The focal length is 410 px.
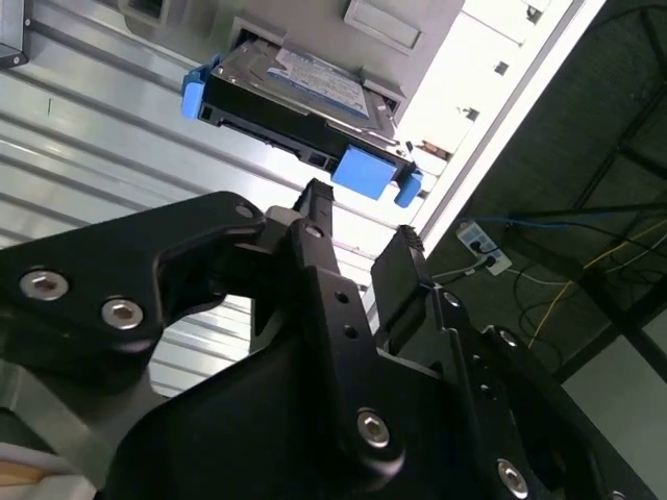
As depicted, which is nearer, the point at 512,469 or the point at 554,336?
the point at 512,469

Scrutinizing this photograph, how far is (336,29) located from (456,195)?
17.8 cm

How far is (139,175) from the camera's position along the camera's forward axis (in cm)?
36.5

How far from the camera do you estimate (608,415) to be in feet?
5.079

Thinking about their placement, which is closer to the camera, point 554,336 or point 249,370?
point 249,370

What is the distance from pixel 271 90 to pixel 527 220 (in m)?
1.269

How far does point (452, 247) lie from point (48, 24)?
1.272 m

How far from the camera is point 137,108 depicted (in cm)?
33.3

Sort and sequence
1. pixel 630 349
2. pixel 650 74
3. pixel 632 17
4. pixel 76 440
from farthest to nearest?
pixel 630 349
pixel 650 74
pixel 632 17
pixel 76 440

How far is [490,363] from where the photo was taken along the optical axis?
3.84 inches

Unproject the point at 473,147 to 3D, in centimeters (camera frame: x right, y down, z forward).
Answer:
(12.3, -8.7, 35.8)

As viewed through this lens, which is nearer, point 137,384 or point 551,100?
point 137,384

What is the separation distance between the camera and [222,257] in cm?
10.5

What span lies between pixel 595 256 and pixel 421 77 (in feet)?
4.488

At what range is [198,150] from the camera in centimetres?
35.4

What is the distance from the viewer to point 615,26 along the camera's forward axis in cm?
104.1

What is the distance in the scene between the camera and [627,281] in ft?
4.754

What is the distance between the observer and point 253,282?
4.35 inches

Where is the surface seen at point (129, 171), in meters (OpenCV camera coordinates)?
(-0.179, -0.067, 0.363)

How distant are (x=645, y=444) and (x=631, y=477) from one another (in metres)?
1.782

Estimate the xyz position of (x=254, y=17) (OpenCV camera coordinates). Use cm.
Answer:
(-5.5, -16.4, 29.3)

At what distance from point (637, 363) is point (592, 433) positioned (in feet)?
6.024

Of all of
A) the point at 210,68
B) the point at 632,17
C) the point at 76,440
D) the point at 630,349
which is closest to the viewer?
the point at 76,440
